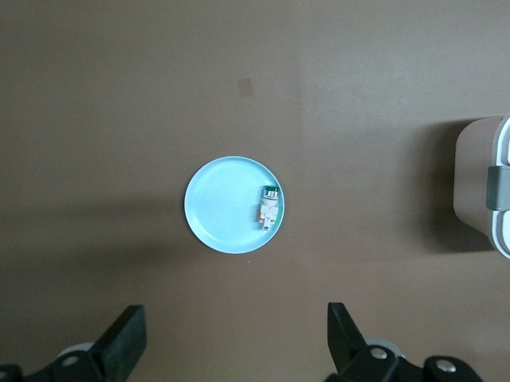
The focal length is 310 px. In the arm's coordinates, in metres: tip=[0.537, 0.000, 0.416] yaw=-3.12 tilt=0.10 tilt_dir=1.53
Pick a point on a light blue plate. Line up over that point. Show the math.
Light blue plate: pixel (224, 192)
Going straight down, the gripper lands at: (253, 185)
Gap right in the image ≈ -0.055 m
Gap up in the image ≈ -0.013 m
Image right, in the arm's axes = (cos(yaw), sin(yaw)) = (cos(-3.12), sin(-3.12)) = (-1.000, -0.022)
Image up, in the arm's axes = (-sin(yaw), cos(yaw)) = (0.022, -1.000)
Move = gap right × image right + gap up × image up = -0.055 × (-1.000, -0.022) + (-0.013) × (0.022, -1.000) = (0.055, 0.014) m
New position = tip + move = (0.537, 0.000) + (0.055, 0.014) = (0.592, 0.014) m
Length of the move = √(0.055² + 0.014²) = 0.057 m
Lined up before moving (within 0.02 m)? 0.057 ≥ 0.02, so no
